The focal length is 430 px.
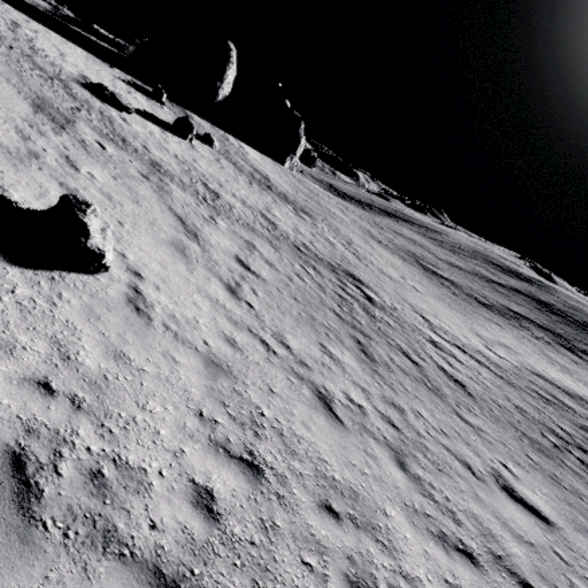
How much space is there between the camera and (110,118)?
1979cm

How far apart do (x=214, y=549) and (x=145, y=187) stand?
1243 cm

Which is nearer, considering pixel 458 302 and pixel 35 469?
pixel 35 469

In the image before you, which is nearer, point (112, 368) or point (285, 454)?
point (112, 368)

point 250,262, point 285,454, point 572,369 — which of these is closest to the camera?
point 285,454

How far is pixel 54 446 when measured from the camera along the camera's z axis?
4.45 metres

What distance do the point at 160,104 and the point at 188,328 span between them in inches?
1149

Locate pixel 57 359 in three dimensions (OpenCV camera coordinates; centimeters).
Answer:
(-306, 86, 555)

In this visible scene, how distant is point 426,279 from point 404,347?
20.9m

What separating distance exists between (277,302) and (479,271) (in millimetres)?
50364

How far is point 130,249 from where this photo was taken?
974 cm

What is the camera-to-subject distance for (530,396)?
62.5ft

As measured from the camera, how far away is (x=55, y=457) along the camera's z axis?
14.3 ft

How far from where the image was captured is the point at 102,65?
30.6m

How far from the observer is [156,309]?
814cm

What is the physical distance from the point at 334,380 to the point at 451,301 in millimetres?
24815

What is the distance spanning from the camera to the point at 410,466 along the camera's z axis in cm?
842

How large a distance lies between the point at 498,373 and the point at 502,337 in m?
10.2

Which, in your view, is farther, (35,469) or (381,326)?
(381,326)

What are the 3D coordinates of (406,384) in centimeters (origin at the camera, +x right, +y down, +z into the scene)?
(331, 270, 1243)

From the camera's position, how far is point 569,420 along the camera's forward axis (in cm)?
1848

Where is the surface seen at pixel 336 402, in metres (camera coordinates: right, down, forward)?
(0.92, 2.35, 9.09)

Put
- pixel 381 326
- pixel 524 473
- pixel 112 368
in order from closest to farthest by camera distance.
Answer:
1. pixel 112 368
2. pixel 524 473
3. pixel 381 326
